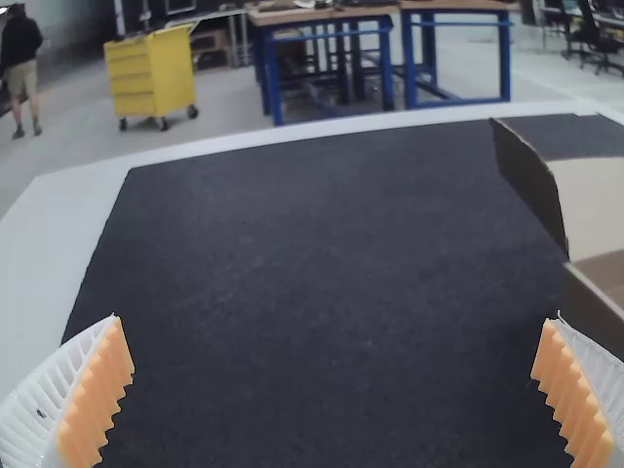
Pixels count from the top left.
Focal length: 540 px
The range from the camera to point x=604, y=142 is 34.8 in.
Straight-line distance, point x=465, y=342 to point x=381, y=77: 126.1 in.
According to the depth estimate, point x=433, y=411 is 14.1 in from the camera.
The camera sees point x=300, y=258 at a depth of 22.5 in.
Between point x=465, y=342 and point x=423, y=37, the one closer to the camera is point x=465, y=342.
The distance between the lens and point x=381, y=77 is 133.7 in.
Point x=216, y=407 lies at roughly 14.9 in from the camera.
